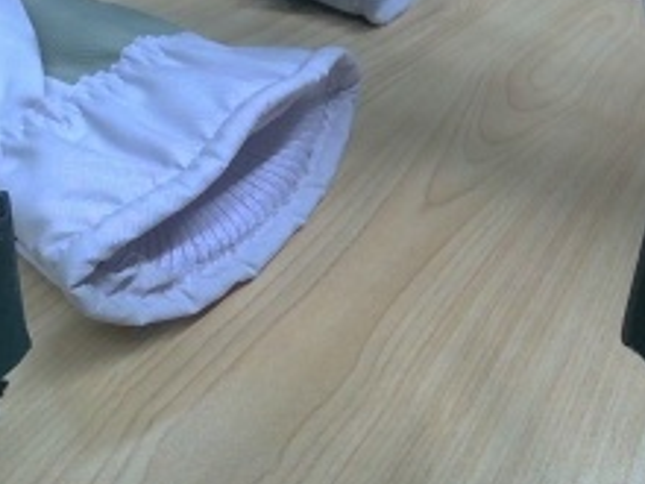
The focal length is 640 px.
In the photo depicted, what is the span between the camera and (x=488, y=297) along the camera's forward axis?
178 millimetres

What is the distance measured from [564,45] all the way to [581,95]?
45 millimetres

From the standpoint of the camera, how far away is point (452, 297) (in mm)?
176

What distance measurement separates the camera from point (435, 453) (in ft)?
0.464

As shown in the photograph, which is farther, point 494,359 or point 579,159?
point 579,159

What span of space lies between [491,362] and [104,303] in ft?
0.306

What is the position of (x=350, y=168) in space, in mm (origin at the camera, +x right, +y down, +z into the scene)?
(9, -25, 212)

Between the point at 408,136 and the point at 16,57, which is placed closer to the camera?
the point at 16,57

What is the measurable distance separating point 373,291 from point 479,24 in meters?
0.189

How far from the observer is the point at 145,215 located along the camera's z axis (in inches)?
5.35

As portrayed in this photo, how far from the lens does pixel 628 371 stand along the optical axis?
16.6 centimetres

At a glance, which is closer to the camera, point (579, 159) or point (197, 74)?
point (197, 74)

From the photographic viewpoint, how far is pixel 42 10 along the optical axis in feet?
0.668

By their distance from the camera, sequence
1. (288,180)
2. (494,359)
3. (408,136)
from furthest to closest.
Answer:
(408,136)
(288,180)
(494,359)

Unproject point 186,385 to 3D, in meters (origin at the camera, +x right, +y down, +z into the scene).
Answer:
(-0.031, 0.032, 0.143)

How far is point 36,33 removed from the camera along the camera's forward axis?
0.192 metres

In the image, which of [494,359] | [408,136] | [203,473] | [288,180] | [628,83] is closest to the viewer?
[203,473]

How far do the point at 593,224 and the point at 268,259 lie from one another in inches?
4.18

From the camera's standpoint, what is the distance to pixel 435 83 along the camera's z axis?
26.2cm

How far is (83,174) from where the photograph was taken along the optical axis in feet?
0.469

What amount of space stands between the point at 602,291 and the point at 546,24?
180 mm

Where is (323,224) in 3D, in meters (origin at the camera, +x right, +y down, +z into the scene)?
(0.000, -0.005, 0.190)

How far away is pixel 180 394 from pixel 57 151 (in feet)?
0.211
